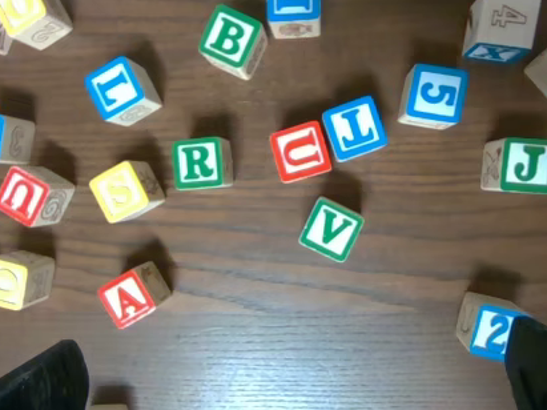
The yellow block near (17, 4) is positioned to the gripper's left.
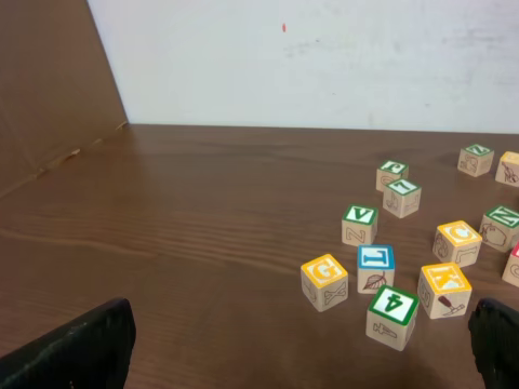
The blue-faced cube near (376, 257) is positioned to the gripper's right.
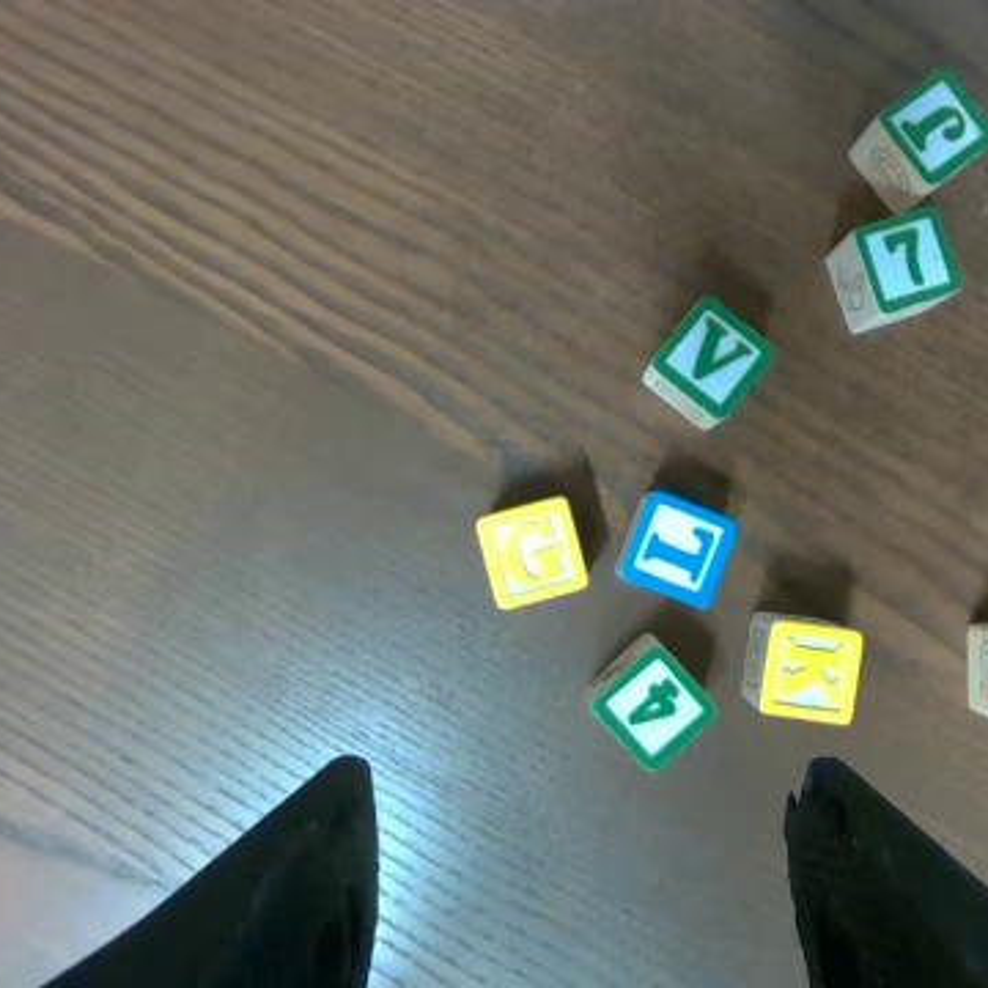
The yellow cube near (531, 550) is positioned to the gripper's left.
